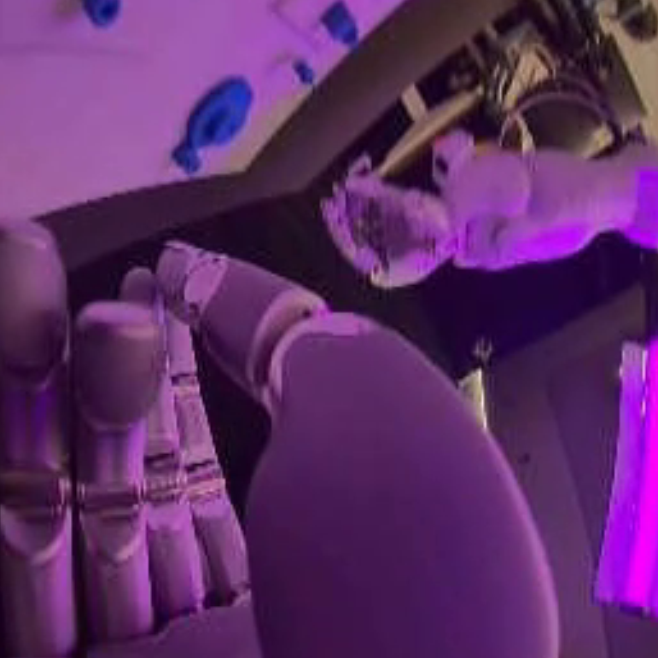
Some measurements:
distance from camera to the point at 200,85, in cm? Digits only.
21.9
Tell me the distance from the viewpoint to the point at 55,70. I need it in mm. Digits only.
111
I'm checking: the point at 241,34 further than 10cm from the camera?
Yes
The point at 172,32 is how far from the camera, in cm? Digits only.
15.7
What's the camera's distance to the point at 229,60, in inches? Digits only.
8.6
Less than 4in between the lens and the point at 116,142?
No
